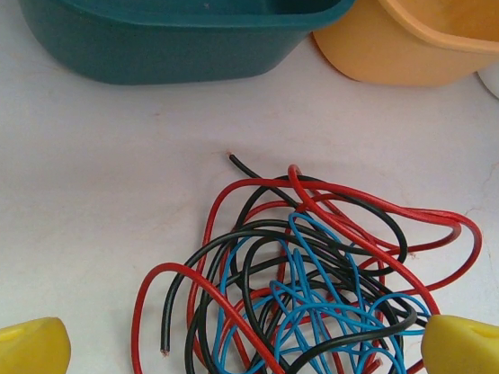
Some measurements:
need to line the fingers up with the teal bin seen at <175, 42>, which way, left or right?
left
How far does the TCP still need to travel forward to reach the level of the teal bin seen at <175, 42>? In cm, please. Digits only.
8.6
